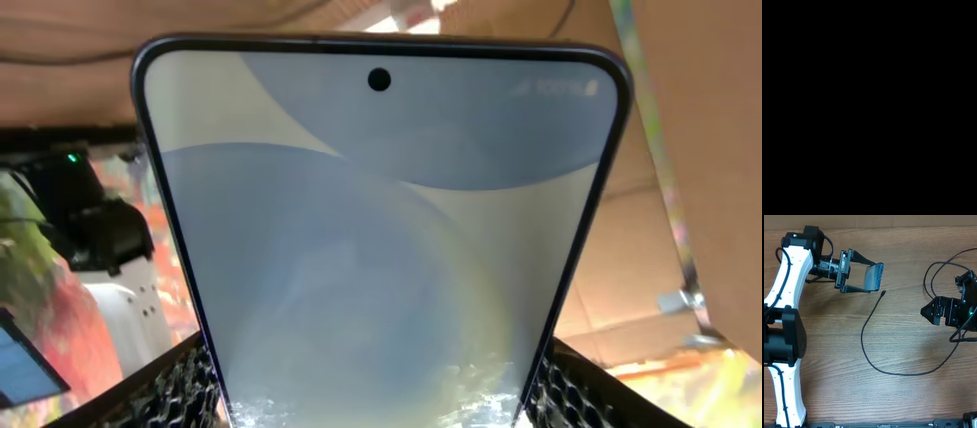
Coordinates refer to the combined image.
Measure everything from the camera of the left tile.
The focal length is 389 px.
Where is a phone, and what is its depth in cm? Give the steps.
Position in the image: (381, 237)
Edges: (172, 231), (587, 234)
Apparent span = sqrt((587 - 172)^2 + (234 - 231)^2) = 415 px
True span: about 7.4 cm
Distance from the camera = focal length * true span / apparent span = 389 * 7.4 / 415 = 6.9 cm
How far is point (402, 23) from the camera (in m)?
0.450
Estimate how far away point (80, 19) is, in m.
0.268
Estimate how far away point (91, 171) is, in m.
0.461
